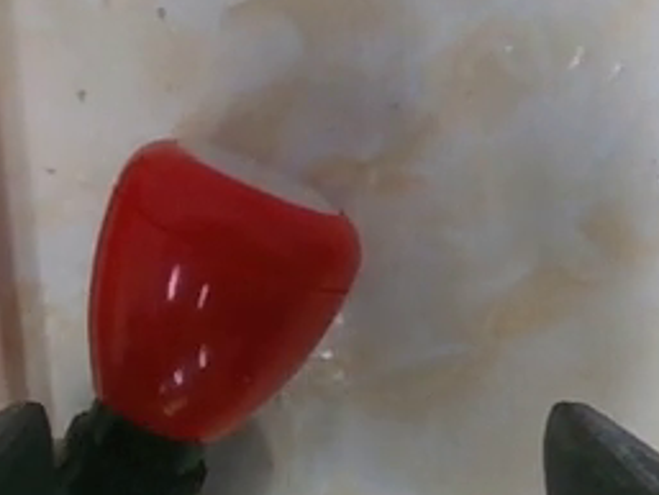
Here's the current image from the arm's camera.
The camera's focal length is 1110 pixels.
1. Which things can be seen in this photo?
A glossy red object with a dark end, a pale blotchy surface, and two dark gripper fingertips.
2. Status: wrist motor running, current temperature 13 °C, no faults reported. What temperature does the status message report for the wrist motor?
13 °C
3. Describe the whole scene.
A shiny, rounded red object with a dark, jagged end and a pale flat face sits on the left side of a whitish surface with tan patches. Dark gripper fingertips poke in at the lower left and lower right corners. The picture is somewhat blurry.
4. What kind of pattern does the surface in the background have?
Blotchy tan patches on off-white
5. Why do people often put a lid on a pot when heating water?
A lid traps heat and steam, so the water boils faster.
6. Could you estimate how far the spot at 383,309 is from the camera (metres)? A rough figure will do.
Approx. 0.17 m
